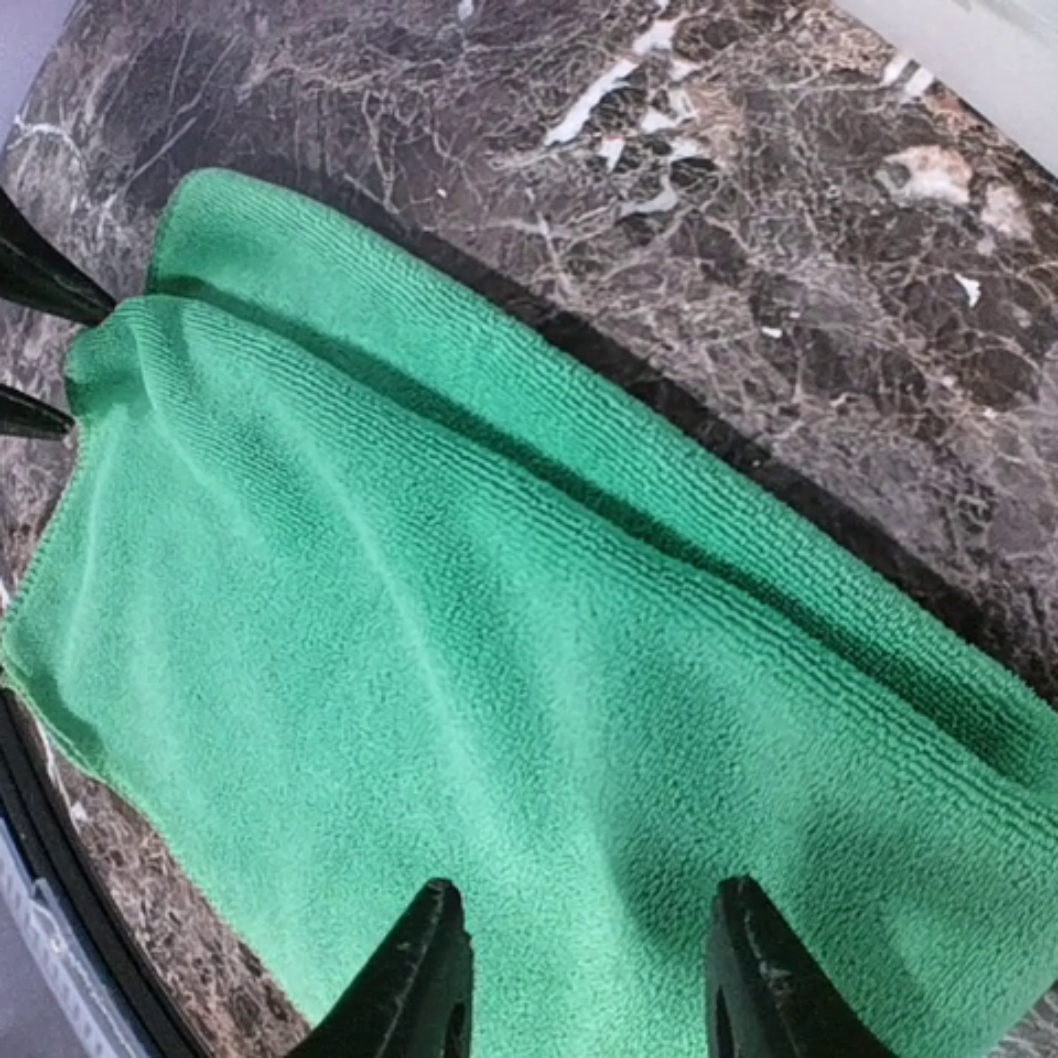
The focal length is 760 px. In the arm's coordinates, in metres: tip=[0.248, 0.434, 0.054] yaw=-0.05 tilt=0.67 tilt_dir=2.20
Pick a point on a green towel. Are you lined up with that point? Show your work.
Green towel: at (389, 605)
Where the gripper would land if lowered straight down: (654, 856)
Error right in the picture ≈ -0.056 m
Error up in the picture ≈ 0.041 m
Picture right, in the arm's axes = (cos(yaw), sin(yaw)) = (cos(-0.05), sin(-0.05)) = (0.999, -0.050)
Picture up, in the arm's axes = (-sin(yaw), cos(yaw)) = (0.050, 0.999)
Move = error right * picture right + error up * picture up = -0.056 * (0.999, -0.050) + 0.041 * (0.050, 0.999) = (-0.054, 0.044) m
Target = tip + move = (0.248, 0.434) + (-0.054, 0.044) = (0.194, 0.478) m
Length of the move = sqrt((-0.054)^2 + 0.044^2) = 0.070 m
Lined up (within 0.02 m)? 0.070 >= 0.02, so no
